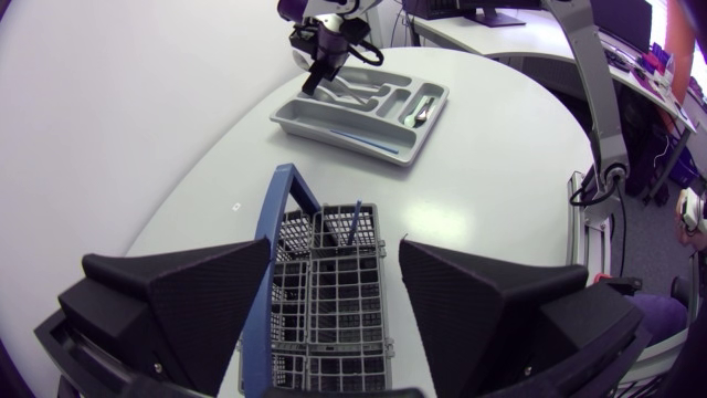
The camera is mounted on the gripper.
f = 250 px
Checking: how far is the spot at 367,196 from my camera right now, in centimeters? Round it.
44
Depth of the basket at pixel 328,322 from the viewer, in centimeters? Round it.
21
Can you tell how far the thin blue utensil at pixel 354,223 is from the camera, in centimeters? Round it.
27
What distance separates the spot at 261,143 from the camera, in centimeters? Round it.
62
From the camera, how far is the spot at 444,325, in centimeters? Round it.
6
